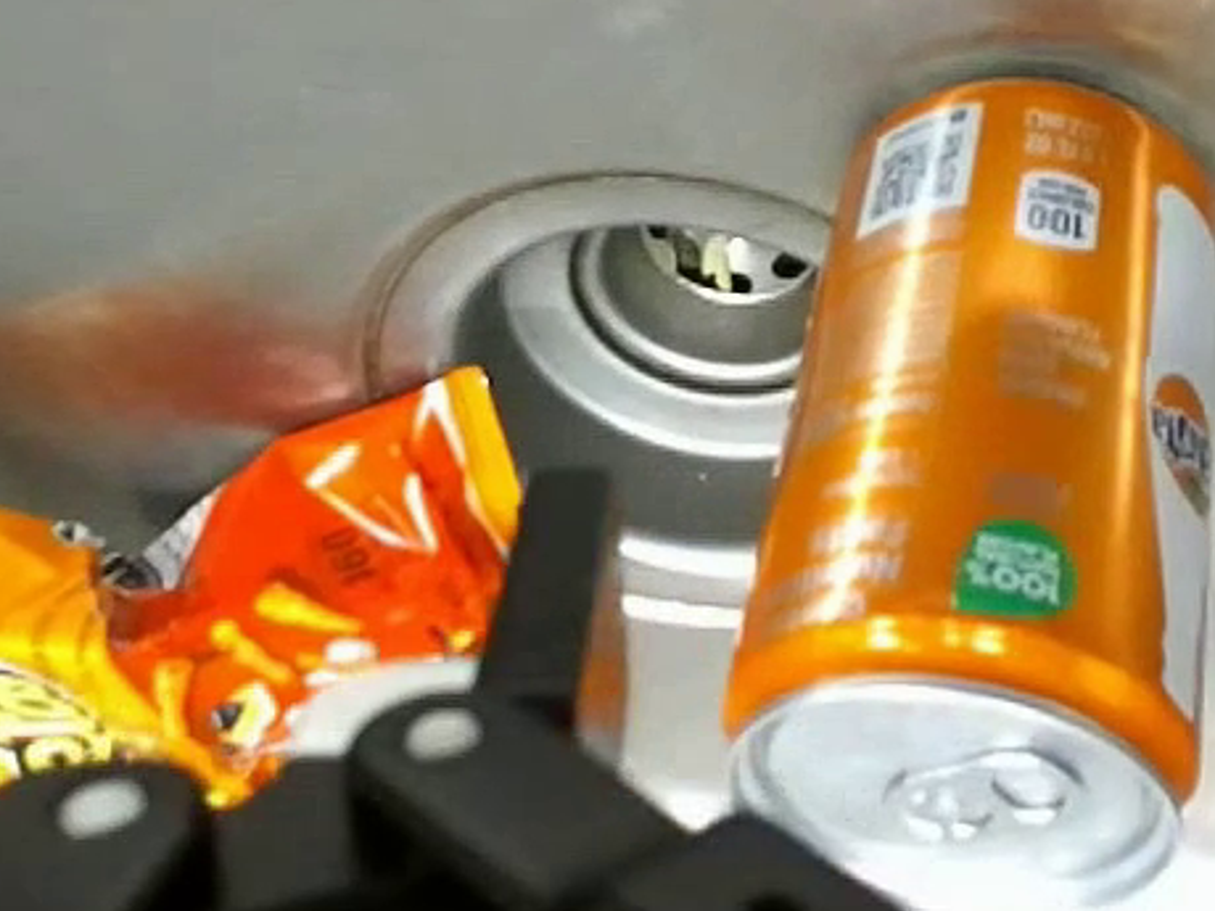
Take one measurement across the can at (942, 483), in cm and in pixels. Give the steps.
Physical size ≈ 5.4 cm
Opposite edges: (780, 475), (1208, 498)
Size in the image = √((1208 - 780)² + (498 - 475)²) = 429 px
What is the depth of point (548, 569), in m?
0.141
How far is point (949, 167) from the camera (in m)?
0.266
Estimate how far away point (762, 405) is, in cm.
39.2
